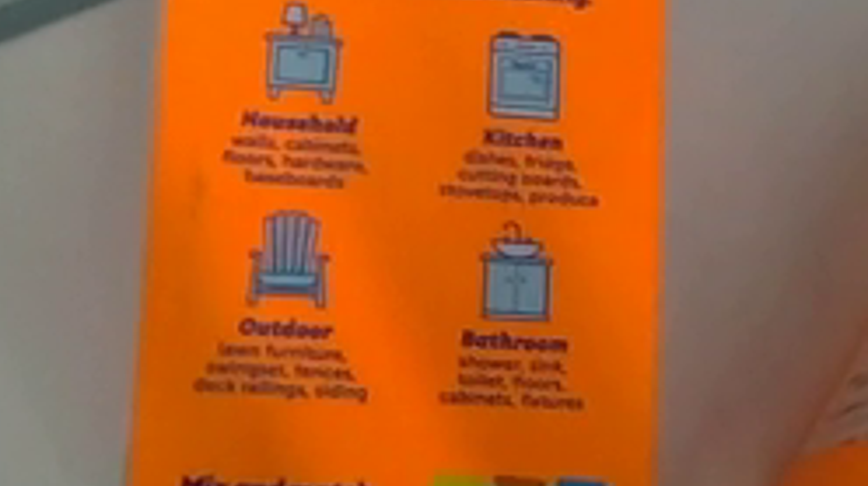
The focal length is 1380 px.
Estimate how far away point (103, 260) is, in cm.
24.8
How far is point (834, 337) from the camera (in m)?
0.265
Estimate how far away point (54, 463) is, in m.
0.241
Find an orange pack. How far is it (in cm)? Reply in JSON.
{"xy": [393, 410], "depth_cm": 18.4}
